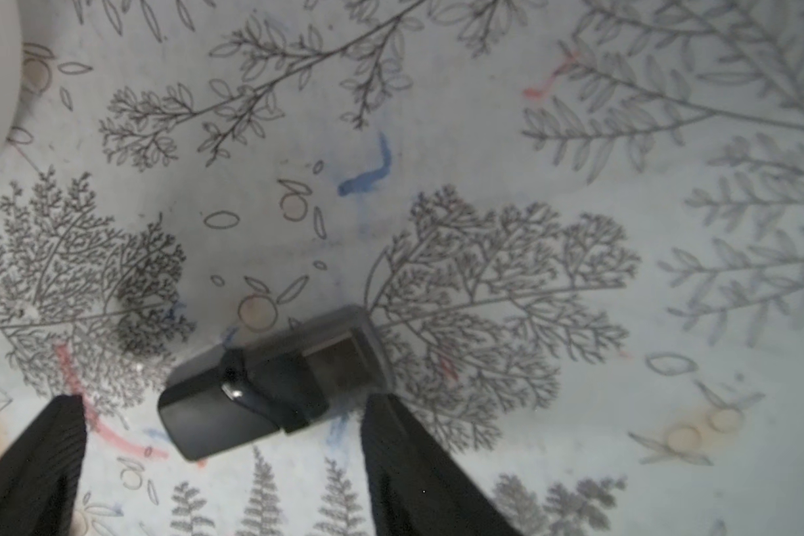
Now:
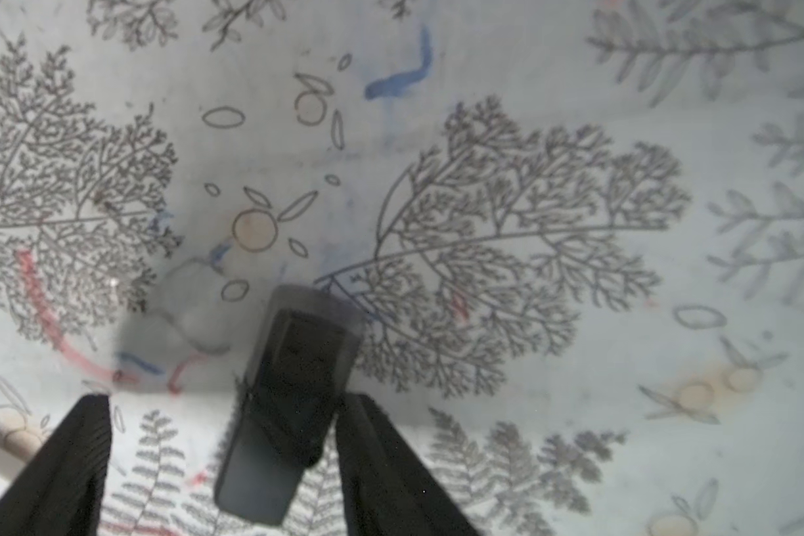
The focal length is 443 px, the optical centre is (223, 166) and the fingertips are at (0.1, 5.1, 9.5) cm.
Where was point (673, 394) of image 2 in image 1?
[662, 438]
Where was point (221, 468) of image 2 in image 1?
[249, 533]
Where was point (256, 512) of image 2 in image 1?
out of view
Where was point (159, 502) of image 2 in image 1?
out of view
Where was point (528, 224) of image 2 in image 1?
[497, 291]
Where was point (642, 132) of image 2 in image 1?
[584, 204]
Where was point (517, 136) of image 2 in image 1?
[475, 216]
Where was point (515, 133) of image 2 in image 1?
[472, 214]
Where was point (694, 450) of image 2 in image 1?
[694, 492]
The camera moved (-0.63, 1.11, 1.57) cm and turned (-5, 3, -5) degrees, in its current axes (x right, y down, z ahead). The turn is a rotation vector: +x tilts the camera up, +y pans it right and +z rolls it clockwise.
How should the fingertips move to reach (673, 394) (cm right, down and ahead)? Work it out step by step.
In image 1: (662, 438)
Lens distortion: small
Corrected for the turn = (662, 438) rotated by (5, -3, 5) degrees = (578, 409)
Disparity in x = 578 − 673 = -95 px
Pixels from centre = 578 − 223 = 355 px
Depth = (focal length × move right − pixels from centre × move ahead) / disparity = (443 × (-0.63) − 355 × 1.57) / (-95) = (-279.09 − 557.35) / (-95) = -836.44 / (-95) = 8.8 cm
Right of the camera ≈ 9.0 cm
Down from the camera ≈ 4.3 cm
From the fingertips = (right, down, depth) − fingertips = (9.0, 4.3, 8.8) − (0.1, 5.1, 9.5) = (8.9, -0.8, -0.7) cm
Between the fingers? no
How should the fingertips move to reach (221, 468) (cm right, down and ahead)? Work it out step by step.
In image 1: (249, 533)
Lens distortion: small, but non-square pixels can throw off triangulation
Depth ≈ 9.9 cm
Right of the camera ≈ 0.0 cm
Down from the camera ≈ 6.3 cm
From the fingertips = (right, down, depth) − fingertips = (0.0, 6.3, 9.9) − (0.1, 5.1, 9.5) = (-0.1, 1.2, 0.4) cm
Between the fingers? maybe
